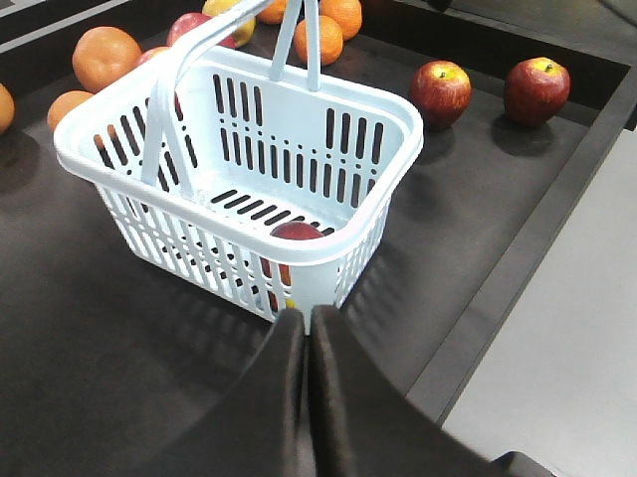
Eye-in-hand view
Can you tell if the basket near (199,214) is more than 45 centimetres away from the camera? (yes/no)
no
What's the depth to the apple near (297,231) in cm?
41.3
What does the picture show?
A white plastic basket with a red fruit in it sits on a dark surface, with apples and orange-colored fruit behind it.
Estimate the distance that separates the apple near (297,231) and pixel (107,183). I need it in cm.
15.1
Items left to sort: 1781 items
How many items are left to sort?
1781 items
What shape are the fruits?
The fruits are round.
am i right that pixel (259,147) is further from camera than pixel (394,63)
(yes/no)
no
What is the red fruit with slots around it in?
The red fruit is in the white basket.
